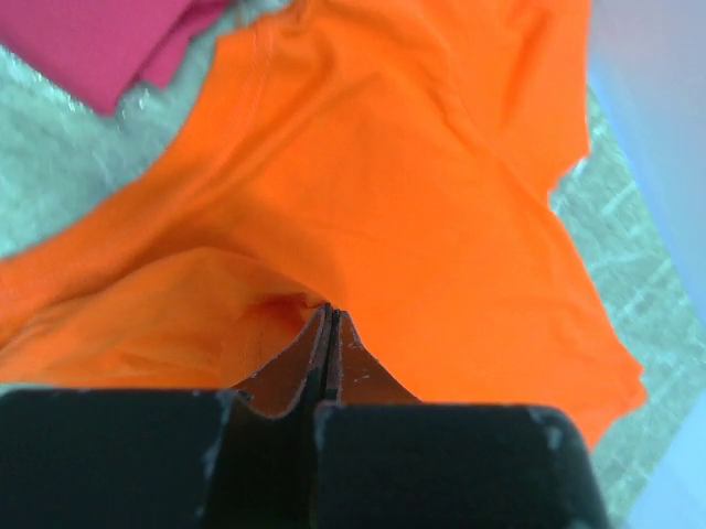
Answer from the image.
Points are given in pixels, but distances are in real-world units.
(1) Can you measure the spot at pixel <396, 62> to the spot at pixel <617, 68>?
Solution: 0.205 metres.
(2) Distance, the spot at pixel <382, 65> to the spot at pixel <374, 345>?
Solution: 0.196 metres.
(3) For this image, is the camera closer to the spot at pixel <242, 84> or not, when compared with the spot at pixel <173, 471>? Write 1 for yes and 0 for no.
Solution: 0
(4) Next: depth of the spot at pixel <374, 345> minus depth of the spot at pixel <382, 65>.
Solution: 0.062 metres.
(5) Figure out whether the spot at pixel <617, 68> or the spot at pixel <254, 97> is nearer the camera.
Solution: The spot at pixel <254, 97>.
(6) What's the z-distance of the spot at pixel <396, 62> from the camera?
Solution: 0.272 metres.
(7) Now find how far the spot at pixel <242, 84> is from the spot at pixel <254, 97>.
Solution: 0.009 metres.
